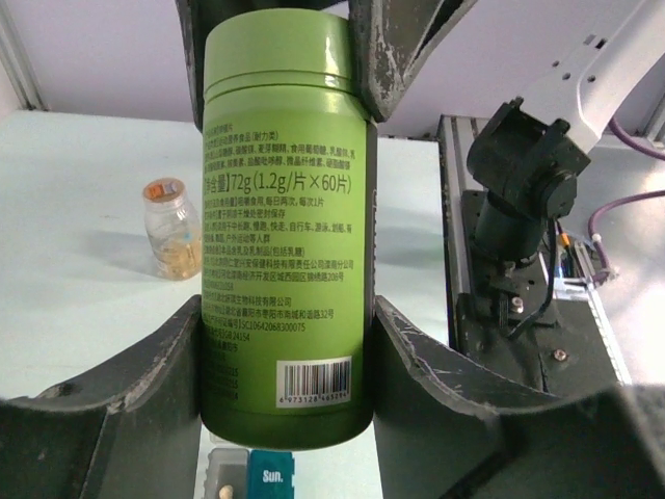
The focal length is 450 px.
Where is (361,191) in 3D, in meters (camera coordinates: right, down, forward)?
(0.007, -0.015, 0.115)

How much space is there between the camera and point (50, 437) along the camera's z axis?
0.148ft

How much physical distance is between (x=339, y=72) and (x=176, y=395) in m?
0.08

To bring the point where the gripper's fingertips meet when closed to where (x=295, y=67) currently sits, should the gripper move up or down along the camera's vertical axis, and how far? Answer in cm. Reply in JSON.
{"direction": "up", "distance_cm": 6.2}

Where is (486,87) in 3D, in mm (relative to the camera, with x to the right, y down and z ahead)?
(230, -243, 688)

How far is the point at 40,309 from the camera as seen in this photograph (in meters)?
0.41

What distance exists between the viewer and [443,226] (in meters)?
0.52

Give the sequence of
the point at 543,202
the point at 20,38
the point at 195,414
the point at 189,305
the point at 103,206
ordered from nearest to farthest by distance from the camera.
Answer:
the point at 195,414 < the point at 189,305 < the point at 543,202 < the point at 103,206 < the point at 20,38

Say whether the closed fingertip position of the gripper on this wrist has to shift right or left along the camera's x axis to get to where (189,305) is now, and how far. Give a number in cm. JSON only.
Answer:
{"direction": "left", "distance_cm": 2.9}

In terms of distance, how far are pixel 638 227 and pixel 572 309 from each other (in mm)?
180

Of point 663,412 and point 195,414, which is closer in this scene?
point 663,412

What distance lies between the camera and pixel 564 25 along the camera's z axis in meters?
0.62

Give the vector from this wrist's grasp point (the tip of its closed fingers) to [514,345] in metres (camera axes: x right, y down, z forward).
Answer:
(0.169, 0.064, 0.247)

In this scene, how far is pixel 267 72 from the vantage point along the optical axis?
0.10 metres

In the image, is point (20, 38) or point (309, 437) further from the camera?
point (20, 38)

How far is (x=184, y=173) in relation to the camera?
1.927 feet

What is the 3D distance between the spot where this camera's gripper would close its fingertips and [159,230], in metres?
0.30

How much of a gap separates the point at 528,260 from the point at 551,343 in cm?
9.1

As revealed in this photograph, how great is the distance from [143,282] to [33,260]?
133mm

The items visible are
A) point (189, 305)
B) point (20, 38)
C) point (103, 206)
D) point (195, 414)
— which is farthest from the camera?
point (20, 38)

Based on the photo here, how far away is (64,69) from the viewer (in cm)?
73.9

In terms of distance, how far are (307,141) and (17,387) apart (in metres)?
0.38

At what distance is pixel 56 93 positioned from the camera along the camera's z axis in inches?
30.35

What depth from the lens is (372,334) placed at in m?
0.12

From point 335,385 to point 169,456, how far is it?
42mm

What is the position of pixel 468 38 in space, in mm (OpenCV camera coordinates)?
(190, -298, 646)

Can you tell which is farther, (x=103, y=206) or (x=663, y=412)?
(x=103, y=206)
